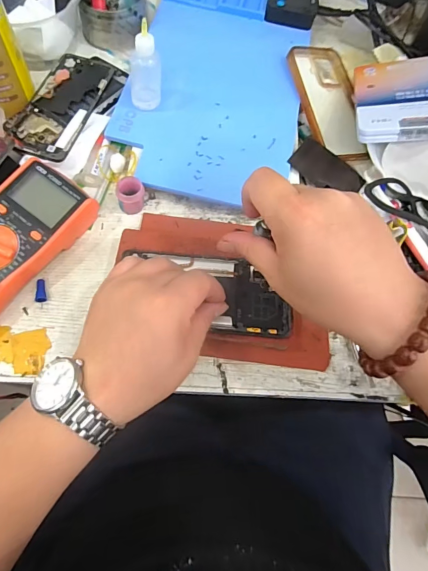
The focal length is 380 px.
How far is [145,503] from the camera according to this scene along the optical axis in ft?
1.543

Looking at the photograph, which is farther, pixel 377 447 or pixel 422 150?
pixel 377 447

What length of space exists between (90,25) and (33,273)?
36.1cm

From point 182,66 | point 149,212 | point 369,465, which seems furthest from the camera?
point 369,465

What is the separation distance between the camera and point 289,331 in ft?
1.155

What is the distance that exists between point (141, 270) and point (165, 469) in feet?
1.026

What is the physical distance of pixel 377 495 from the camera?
524 mm

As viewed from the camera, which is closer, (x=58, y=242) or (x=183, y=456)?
(x=58, y=242)

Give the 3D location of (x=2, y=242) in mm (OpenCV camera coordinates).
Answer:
(-203, -42, 347)

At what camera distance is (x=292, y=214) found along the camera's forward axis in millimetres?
240

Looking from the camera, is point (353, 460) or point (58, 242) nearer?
point (58, 242)

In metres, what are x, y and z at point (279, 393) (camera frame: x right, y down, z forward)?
(0.060, 0.100, 0.375)

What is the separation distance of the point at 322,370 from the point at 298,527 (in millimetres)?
182

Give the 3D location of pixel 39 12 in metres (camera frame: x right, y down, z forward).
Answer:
(-0.230, -0.359, 0.449)

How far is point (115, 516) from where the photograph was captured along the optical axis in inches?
17.96

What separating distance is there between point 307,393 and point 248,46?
44.5 centimetres

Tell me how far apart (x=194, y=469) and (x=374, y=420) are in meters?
0.258

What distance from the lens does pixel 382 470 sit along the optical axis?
0.544 m

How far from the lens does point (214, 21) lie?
0.499 meters

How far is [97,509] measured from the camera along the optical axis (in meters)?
0.456

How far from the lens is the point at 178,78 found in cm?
45.8

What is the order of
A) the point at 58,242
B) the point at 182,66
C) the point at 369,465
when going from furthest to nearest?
the point at 369,465 > the point at 182,66 > the point at 58,242

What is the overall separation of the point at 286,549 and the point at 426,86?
52.8 cm
